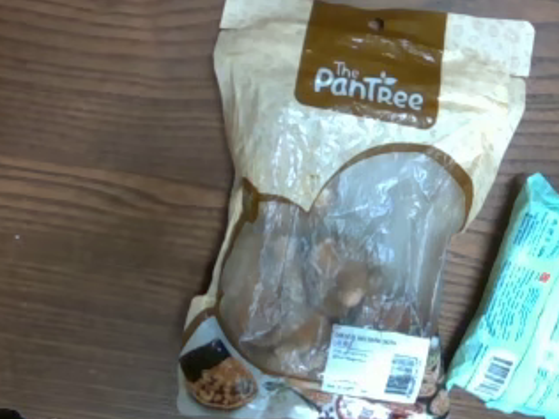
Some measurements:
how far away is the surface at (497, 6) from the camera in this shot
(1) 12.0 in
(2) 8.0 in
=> 1
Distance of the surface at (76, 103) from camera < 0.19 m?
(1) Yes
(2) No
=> 2
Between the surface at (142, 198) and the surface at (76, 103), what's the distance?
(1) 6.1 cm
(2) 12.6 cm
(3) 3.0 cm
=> 1
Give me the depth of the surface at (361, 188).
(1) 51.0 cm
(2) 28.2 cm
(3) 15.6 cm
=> 2
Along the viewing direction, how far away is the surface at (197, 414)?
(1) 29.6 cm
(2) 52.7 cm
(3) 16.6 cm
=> 1
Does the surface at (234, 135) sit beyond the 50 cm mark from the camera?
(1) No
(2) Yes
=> 1
